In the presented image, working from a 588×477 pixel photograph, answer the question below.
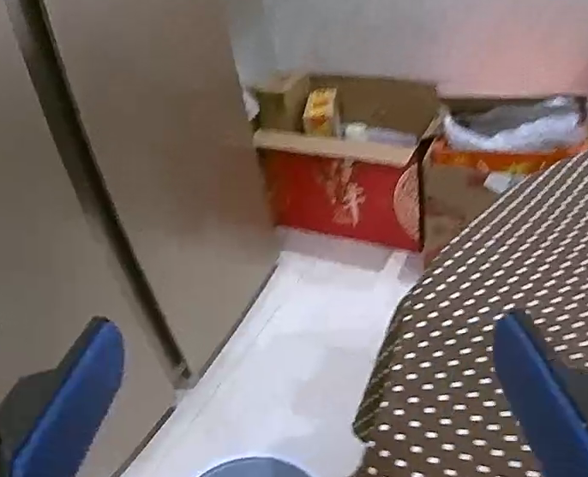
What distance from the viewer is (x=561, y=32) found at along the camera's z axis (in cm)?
105.5

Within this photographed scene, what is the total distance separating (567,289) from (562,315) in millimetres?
26

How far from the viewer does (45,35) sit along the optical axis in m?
0.694

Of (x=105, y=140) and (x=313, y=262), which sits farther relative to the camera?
(x=313, y=262)

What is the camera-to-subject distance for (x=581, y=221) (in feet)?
1.223

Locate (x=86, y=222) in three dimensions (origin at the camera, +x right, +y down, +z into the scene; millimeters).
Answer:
(-344, -21, 828)

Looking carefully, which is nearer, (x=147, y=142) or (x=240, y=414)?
(x=147, y=142)

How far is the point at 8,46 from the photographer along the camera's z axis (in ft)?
2.035

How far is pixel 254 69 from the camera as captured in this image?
1539mm

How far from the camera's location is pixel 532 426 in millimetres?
92

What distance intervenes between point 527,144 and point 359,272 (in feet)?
1.854

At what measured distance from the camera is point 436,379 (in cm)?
29.3

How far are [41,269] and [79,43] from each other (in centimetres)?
35.6

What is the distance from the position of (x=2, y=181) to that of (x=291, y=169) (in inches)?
33.56

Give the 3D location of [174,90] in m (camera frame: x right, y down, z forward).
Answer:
(-0.226, -0.275, 0.948)

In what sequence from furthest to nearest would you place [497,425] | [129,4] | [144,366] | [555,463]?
[144,366] > [129,4] > [497,425] > [555,463]

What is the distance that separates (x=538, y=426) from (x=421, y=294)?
264mm

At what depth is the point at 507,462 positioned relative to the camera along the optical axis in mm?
241

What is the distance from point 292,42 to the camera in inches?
57.04

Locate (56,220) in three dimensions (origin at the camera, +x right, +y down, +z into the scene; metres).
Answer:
(-0.374, -0.021, 0.773)

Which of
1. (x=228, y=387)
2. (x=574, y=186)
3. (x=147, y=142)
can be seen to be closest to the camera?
(x=574, y=186)

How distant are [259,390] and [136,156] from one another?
587 mm

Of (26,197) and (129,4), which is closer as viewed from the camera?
(26,197)
